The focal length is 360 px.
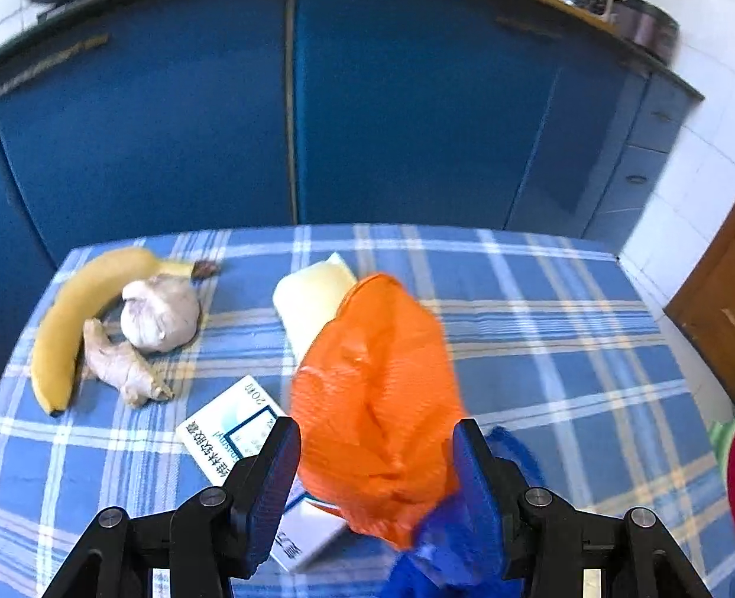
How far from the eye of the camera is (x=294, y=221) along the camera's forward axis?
1.782 feet

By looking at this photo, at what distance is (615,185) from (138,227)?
1137mm

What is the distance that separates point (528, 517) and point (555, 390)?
0.517ft

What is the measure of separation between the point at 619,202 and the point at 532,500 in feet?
3.92

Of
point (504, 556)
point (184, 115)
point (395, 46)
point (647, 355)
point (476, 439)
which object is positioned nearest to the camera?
point (504, 556)

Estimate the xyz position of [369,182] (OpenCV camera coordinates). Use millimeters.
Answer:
(3, -182, 549)

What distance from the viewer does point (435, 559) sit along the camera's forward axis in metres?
0.11

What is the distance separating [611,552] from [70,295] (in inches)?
12.06

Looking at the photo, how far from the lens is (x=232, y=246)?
0.28 metres

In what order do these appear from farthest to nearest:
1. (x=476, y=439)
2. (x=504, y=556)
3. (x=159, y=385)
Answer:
1. (x=159, y=385)
2. (x=476, y=439)
3. (x=504, y=556)

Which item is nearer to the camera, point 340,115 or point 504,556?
point 504,556

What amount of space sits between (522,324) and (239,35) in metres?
0.41

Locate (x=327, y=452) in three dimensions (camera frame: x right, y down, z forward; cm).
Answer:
(-1.4, 5.4, 12.0)

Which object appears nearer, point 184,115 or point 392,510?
point 392,510

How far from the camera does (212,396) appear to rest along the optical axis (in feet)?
0.62

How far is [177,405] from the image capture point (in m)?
0.18

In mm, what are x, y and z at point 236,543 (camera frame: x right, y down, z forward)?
(-29, 52, 63)

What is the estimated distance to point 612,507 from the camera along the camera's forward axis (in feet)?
0.48

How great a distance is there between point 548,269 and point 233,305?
24.9 cm

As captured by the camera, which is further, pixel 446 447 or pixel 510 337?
pixel 510 337

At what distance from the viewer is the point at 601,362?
0.710 ft

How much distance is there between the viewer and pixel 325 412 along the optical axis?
138 millimetres

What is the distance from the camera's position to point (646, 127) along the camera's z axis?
71.5cm
